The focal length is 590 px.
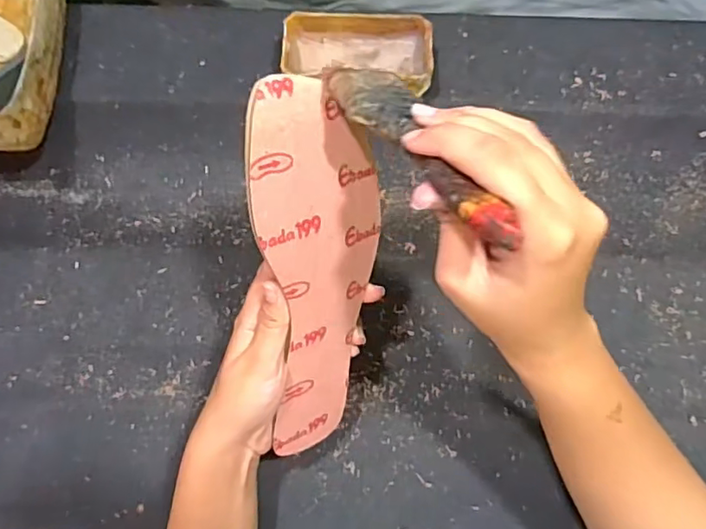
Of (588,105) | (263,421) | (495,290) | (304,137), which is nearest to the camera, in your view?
(495,290)

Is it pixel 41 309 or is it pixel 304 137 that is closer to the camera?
pixel 304 137

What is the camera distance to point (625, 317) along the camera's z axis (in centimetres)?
47.1

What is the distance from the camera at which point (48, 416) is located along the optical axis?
1.484 feet

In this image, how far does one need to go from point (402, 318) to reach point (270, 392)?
15.3 cm

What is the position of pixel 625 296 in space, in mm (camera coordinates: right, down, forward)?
(220, 26, 476)

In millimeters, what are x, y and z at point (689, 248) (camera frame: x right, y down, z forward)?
(285, -14, 498)

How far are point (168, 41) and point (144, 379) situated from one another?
0.300 meters

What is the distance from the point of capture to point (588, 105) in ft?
1.725

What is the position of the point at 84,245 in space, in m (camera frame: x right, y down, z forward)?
(-0.226, -0.016, 0.495)

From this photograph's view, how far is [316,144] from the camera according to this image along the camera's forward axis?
321mm

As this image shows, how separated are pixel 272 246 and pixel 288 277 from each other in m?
0.024

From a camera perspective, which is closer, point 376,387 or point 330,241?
point 330,241

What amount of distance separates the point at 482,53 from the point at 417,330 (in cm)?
26.3

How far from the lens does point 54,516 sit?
42.7 cm

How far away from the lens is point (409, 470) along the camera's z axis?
0.439 m

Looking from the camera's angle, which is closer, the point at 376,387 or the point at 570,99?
the point at 376,387

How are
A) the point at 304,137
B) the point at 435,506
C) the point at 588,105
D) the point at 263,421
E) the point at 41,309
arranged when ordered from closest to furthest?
the point at 304,137
the point at 263,421
the point at 435,506
the point at 41,309
the point at 588,105

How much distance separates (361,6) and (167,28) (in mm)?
323

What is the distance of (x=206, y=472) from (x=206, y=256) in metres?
0.190

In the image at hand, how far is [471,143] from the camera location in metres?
0.229

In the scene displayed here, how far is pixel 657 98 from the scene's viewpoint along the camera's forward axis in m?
0.525

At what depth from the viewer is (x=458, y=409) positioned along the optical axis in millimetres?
453
